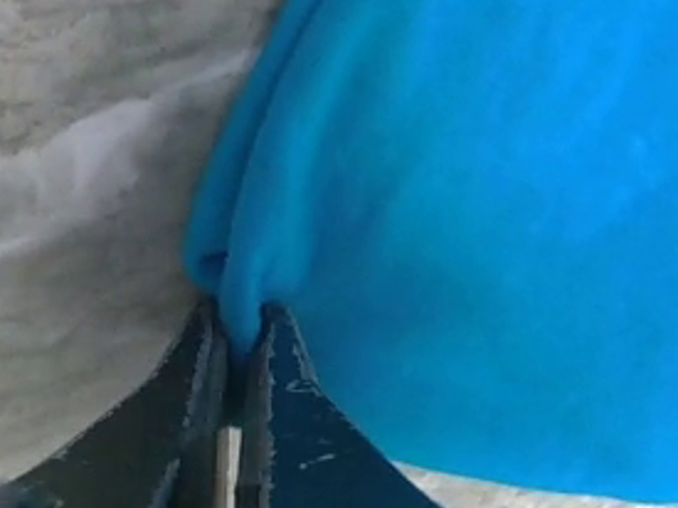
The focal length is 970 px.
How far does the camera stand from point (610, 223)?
0.162 meters

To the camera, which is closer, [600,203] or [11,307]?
[11,307]

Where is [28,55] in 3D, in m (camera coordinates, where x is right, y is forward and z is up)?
(-0.038, 0.116, 0.025)

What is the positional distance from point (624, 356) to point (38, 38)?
118 millimetres

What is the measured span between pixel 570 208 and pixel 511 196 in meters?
0.012

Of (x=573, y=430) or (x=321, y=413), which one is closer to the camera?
(x=321, y=413)

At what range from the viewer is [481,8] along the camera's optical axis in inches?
5.25

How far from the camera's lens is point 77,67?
120 millimetres

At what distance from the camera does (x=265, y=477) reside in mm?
83

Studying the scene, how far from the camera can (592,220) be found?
0.160m

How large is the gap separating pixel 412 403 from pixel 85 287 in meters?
0.060

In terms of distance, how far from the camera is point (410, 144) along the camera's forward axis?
14.0cm

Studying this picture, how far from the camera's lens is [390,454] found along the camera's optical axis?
0.555 feet

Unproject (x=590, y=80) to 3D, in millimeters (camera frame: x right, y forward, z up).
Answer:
(38, 146, 26)

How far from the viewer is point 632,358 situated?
0.591 ft

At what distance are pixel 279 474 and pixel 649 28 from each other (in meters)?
0.096

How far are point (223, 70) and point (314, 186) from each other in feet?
0.071

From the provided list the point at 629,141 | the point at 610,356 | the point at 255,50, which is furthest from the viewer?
the point at 610,356

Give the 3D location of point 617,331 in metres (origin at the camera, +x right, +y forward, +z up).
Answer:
(0.050, 0.176, -0.014)

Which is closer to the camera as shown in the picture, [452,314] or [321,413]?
[321,413]

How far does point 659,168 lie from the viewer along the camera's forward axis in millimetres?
160

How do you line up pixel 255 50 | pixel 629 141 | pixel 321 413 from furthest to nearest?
1. pixel 629 141
2. pixel 255 50
3. pixel 321 413

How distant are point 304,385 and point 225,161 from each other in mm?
40
